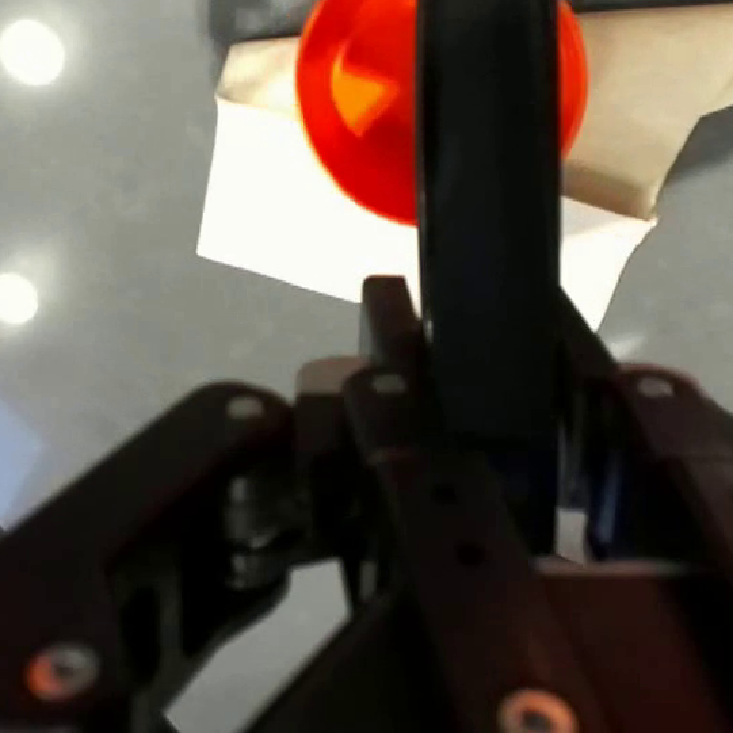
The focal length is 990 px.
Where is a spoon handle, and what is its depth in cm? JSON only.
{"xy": [491, 69], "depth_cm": 13.4}
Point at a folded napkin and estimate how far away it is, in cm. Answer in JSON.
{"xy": [291, 190], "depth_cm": 39.6}
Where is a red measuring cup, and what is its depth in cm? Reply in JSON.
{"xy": [359, 98], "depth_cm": 32.8}
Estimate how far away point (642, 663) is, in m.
0.085
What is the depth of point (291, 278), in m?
0.418
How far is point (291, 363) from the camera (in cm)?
44.3
